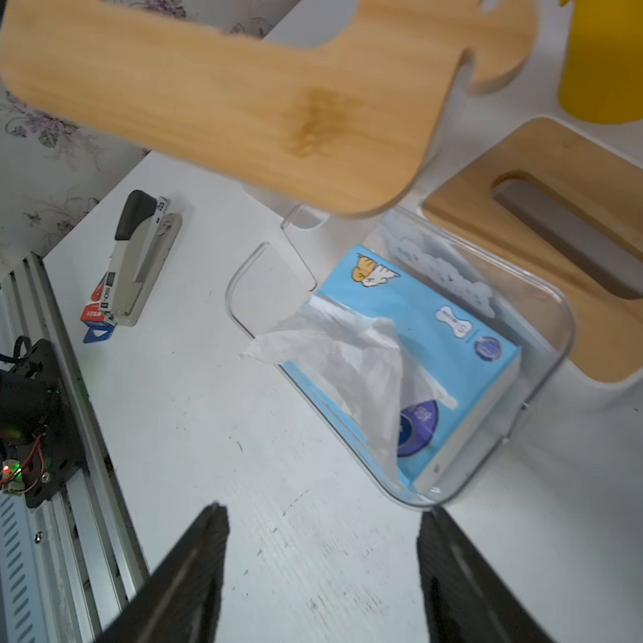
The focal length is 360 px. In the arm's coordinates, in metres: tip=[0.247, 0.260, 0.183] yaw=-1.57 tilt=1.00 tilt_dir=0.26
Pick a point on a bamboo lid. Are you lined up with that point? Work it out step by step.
Bamboo lid: pixel (605, 251)
Going straight down, the gripper lands at: (414, 527)
Error right in the image ≈ 0.141 m
Error up in the image ≈ 0.143 m
Image right, in the arm's axes = (cos(yaw), sin(yaw)) = (cos(-1.57), sin(-1.57)) = (0.001, -1.000)
Image up, in the arm's axes = (-sin(yaw), cos(yaw)) = (1.000, 0.001)
Move = error right * image right + error up * image up = 0.141 * (0.001, -1.000) + 0.143 * (1.000, 0.001) = (0.143, -0.141) m
New position = tip + move = (0.247, 0.260) + (0.143, -0.141) = (0.390, 0.119) m
Length of the move = sqrt(0.143^2 + (-0.141)^2) = 0.201 m
Lined up (within 0.02 m)? 0.201 >= 0.02, so no
